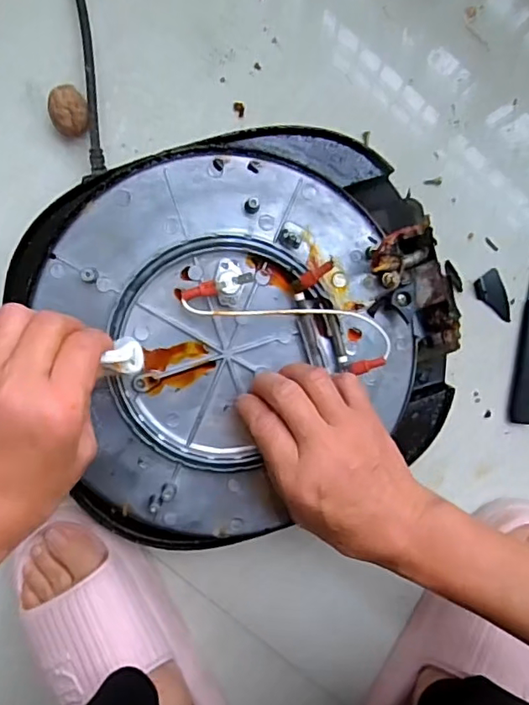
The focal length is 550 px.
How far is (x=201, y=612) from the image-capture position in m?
0.496

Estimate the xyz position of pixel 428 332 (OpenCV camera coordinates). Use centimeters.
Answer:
(12.3, -1.5, 41.1)

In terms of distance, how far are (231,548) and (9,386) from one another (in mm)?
299

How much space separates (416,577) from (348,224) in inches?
8.99

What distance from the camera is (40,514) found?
0.279m

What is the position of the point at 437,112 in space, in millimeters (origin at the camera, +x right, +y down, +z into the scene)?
(134, -186, 424)

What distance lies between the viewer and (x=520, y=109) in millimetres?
423

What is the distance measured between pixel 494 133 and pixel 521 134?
2.0 cm

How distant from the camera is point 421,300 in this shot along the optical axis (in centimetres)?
40.0

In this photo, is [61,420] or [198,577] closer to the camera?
[61,420]

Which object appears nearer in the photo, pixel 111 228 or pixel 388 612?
pixel 111 228

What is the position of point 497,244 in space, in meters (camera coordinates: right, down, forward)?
(0.187, -0.087, 0.440)

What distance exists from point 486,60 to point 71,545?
50.5 cm

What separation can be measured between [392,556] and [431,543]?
0.024 meters

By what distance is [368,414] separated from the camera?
33.8 centimetres

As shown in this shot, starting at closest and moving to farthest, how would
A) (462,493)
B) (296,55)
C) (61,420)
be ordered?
(61,420) → (296,55) → (462,493)

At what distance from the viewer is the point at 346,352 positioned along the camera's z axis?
0.378m

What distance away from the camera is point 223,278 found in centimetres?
35.2

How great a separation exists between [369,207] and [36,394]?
0.877 feet

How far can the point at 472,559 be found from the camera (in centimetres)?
31.0

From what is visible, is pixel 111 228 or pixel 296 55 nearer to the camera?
pixel 111 228

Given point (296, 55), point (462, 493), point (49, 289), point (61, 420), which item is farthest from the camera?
point (462, 493)

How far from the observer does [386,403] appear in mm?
394
